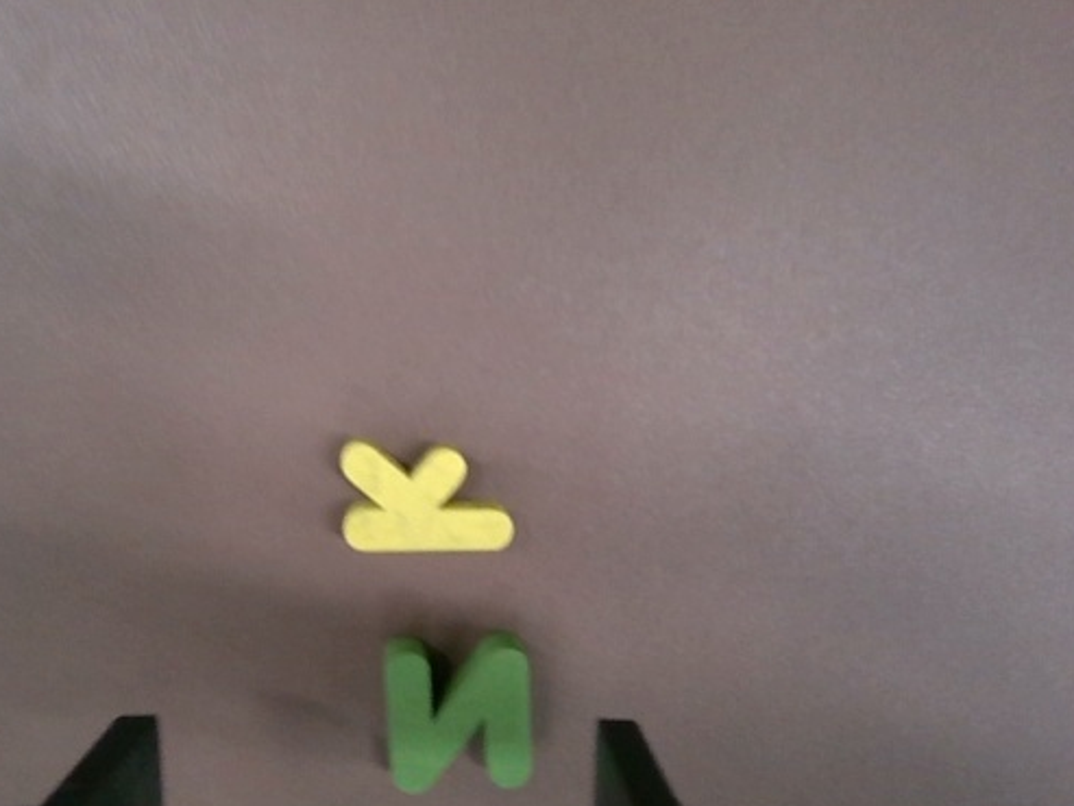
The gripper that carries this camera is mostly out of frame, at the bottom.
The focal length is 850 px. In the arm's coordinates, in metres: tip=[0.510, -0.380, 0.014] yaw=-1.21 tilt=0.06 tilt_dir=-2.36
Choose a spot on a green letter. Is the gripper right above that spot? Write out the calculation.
Green letter: pixel (489, 695)
Where the gripper would land: (378, 745)
Error right in the image ≈ 0.023 m
Error up in the image ≈ 0.010 m
Image right, in the arm's axes = (cos(yaw), sin(yaw)) = (cos(-1.21), sin(-1.21)) = (0.353, -0.936)
Image up, in the arm's axes = (-sin(yaw), cos(yaw)) = (0.936, 0.353)
Move = error right * image right + error up * image up = 0.023 * (0.353, -0.936) + 0.010 * (0.936, 0.353) = (0.017, -0.018) m
Target = tip + move = (0.510, -0.380) + (0.017, -0.018) = (0.527, -0.398) m
Length of the move = sqrt(0.017^2 + (-0.018)^2) = 0.025 m
Lined up (within 0.02 m)? 0.025 >= 0.02, so no
